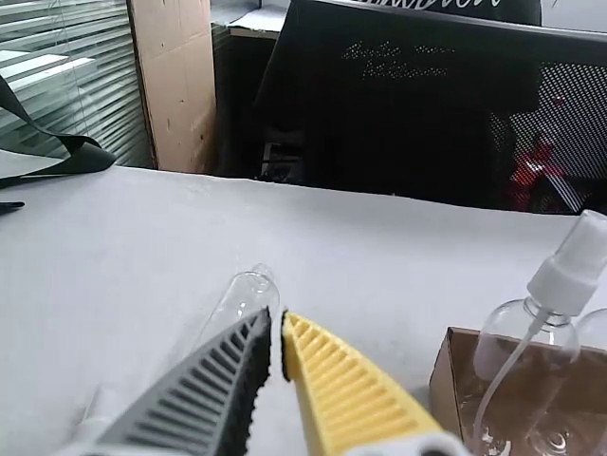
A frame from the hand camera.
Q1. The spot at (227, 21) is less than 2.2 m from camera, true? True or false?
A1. true

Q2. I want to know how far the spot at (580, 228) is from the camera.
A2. 0.174 m

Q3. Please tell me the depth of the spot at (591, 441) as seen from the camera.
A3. 0.241 m

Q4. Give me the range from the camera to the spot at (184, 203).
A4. 0.444 m

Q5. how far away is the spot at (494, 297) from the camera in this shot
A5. 0.350 m

